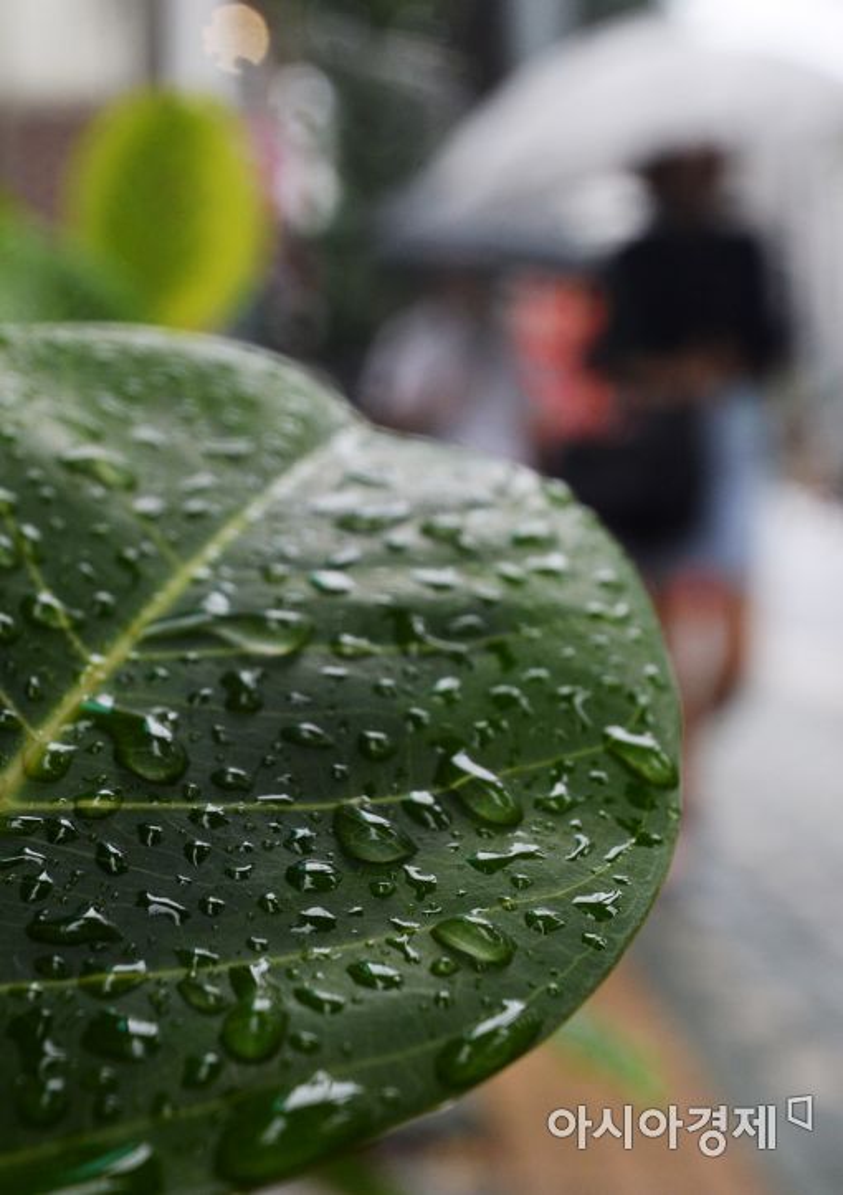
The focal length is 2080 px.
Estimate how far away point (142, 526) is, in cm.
198.4
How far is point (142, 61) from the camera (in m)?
3.866
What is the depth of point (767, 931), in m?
4.586
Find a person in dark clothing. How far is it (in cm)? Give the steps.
Pixel: (685, 417)
Edges: (685, 154), (690, 734)
Size in the image = √((690 - 685)² + (734 - 154)²) = 580 px
Real size ≈ 132.0 cm
Distance = focal length × real size / size in the image = 2080 × 132.0 / 580 = 473.4 cm
